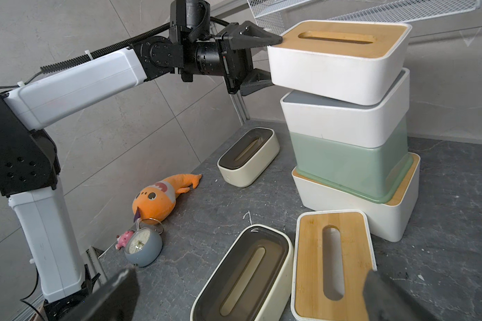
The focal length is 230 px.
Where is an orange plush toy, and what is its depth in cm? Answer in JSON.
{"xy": [153, 203], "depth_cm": 65.1}
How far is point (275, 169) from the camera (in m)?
0.689
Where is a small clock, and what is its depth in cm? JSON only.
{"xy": [144, 244], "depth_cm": 58.3}
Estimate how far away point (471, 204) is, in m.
0.420
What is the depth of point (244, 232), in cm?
46.3
